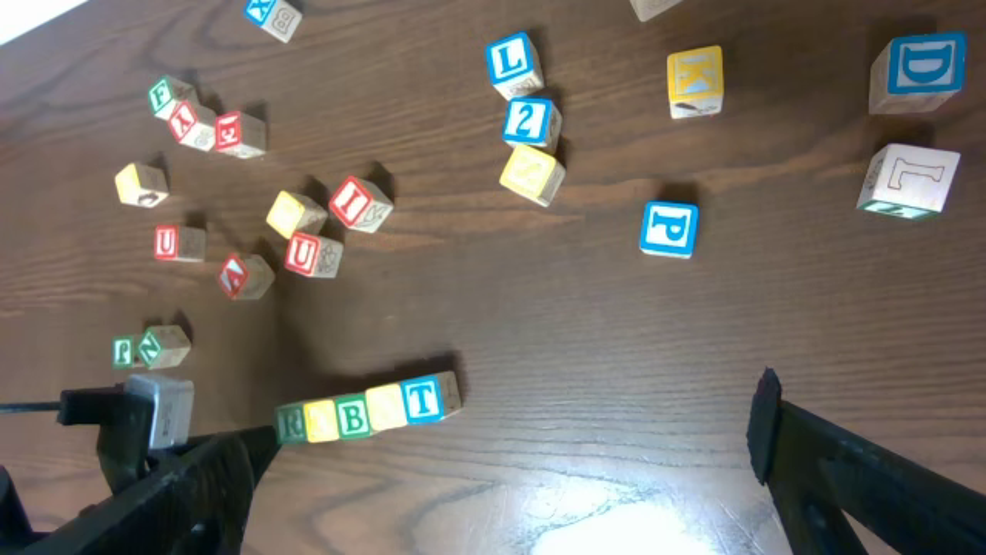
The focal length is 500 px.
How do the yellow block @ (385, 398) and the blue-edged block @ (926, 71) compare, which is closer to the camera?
the blue-edged block
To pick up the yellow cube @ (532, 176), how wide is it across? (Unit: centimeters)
3.6 centimeters
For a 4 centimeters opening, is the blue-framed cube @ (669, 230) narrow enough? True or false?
true
